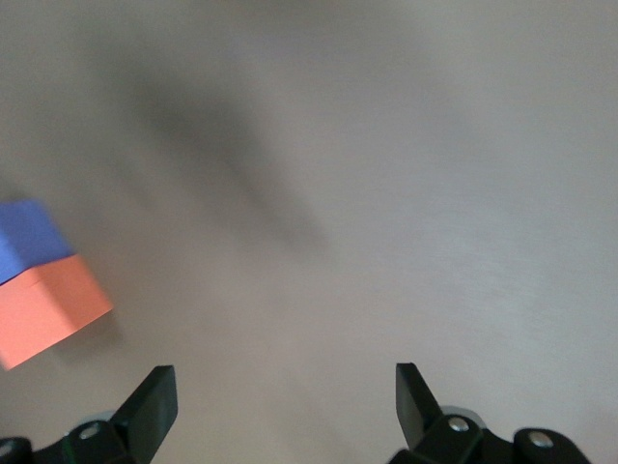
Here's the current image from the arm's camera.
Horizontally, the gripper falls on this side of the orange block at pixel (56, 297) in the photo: right
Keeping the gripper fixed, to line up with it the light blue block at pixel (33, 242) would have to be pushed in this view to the right.
